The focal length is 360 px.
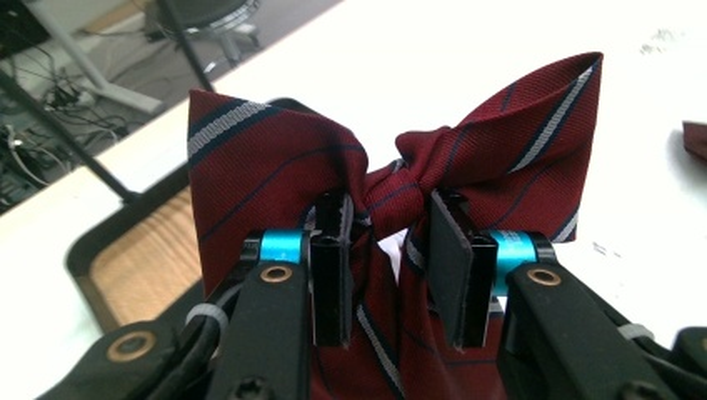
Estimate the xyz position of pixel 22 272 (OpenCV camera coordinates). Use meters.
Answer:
(-0.249, 0.056, 0.271)

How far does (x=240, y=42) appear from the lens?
5.495 ft

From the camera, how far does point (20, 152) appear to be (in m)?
1.185

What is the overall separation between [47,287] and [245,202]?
0.866 ft

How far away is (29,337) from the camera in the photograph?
0.237 metres

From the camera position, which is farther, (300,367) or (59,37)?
(59,37)

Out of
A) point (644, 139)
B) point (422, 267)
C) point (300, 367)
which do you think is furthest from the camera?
point (644, 139)

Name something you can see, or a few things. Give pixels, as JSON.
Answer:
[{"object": "striped maroon bow tie", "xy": [466, 157]}]

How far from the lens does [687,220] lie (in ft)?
0.722

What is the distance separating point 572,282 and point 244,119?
7.7 cm

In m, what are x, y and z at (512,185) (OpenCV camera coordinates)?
(0.045, -0.004, 0.100)

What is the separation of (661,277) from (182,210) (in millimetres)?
310

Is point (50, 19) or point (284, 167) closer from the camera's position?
point (284, 167)

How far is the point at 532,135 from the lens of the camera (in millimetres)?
93

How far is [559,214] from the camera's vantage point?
4.00 inches

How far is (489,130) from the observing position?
9.3 centimetres

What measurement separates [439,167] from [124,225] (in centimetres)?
25.0

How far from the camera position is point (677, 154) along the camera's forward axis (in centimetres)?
25.0
